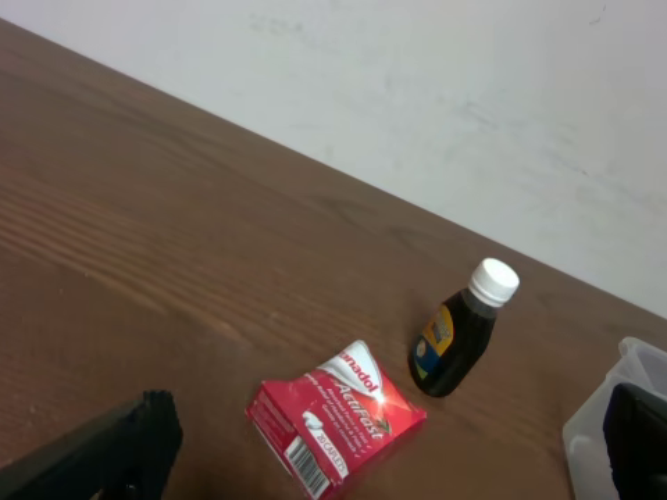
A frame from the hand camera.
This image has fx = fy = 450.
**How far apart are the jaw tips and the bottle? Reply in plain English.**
Something like 9.3 inches.

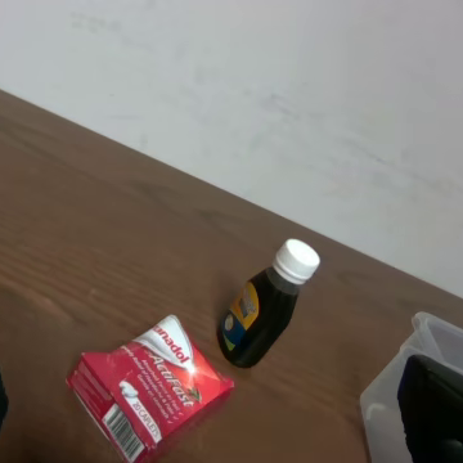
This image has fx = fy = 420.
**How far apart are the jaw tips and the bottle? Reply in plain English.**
Something like 9.3 inches.

